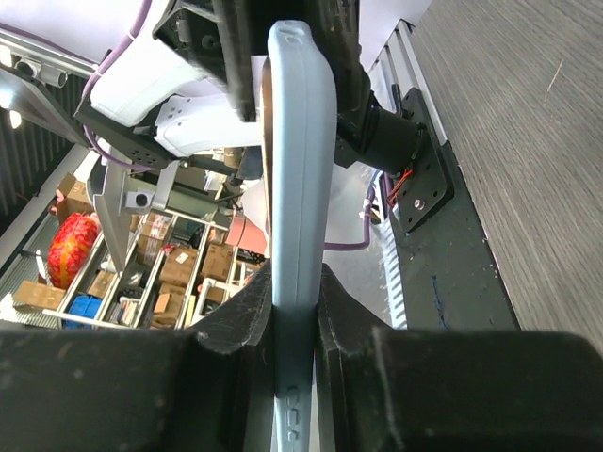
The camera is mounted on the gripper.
depth of the point at column 560, row 300
Report lengths in cm. No need to be exact. Just the number.
Answer: 21
How far away does the point at column 389, row 208 sit from the point where this was shot, in cm? No need to be exact. Just the number.
Answer: 43
How far is it from the point at column 560, row 300 over to the point at column 353, row 238, in cm? No need to be exact. Just the number.
Answer: 31
How far off is the point at column 306, row 198 from whoever took this picture, in cm? No need to be exact. Just the number.
Answer: 8
Which object, the point at column 353, row 238 or the point at column 29, row 262, has more distance to the camera?
Answer: point at column 29, row 262
